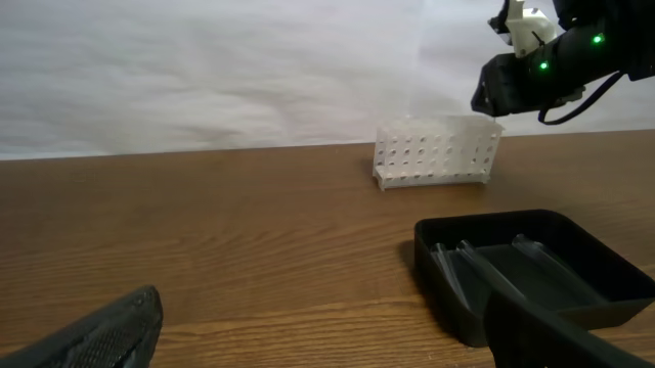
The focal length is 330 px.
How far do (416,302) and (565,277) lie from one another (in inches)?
6.64

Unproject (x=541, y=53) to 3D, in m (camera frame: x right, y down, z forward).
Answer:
(0.235, -0.140, 0.350)

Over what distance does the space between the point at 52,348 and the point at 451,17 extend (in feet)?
2.156

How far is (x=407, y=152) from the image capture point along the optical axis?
472mm

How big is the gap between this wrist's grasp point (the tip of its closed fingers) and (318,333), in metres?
0.210

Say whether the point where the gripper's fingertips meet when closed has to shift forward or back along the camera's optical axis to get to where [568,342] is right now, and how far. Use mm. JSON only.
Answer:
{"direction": "back", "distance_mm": 31}

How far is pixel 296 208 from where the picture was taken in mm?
454

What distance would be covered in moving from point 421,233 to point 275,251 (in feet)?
0.529

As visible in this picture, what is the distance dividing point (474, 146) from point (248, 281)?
1.195 feet

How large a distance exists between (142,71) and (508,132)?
2.336 ft

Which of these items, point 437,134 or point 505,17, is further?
point 437,134

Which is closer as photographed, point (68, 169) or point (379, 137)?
point (379, 137)

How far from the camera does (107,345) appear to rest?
7.6cm

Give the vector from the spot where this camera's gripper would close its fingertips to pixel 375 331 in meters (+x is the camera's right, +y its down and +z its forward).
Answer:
(0.046, 0.092, 0.190)

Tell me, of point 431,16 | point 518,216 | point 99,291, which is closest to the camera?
point 99,291

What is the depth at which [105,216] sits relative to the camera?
43.2 cm

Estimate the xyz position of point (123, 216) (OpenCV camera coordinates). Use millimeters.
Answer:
(-261, 41, 433)

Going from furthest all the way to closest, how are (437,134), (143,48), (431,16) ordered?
(431,16), (143,48), (437,134)

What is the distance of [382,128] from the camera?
471 mm

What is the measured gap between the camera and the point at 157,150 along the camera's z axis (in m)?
0.607

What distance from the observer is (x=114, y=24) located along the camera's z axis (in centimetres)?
49.7

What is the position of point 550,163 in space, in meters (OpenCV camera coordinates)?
(0.413, -0.040, 0.594)

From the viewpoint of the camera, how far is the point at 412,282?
1.111 ft

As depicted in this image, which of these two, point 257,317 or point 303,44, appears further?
point 303,44

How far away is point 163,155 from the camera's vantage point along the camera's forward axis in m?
0.595

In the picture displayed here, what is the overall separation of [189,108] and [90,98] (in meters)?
0.157

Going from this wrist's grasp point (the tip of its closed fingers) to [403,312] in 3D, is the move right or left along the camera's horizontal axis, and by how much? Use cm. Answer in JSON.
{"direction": "right", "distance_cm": 7.6}
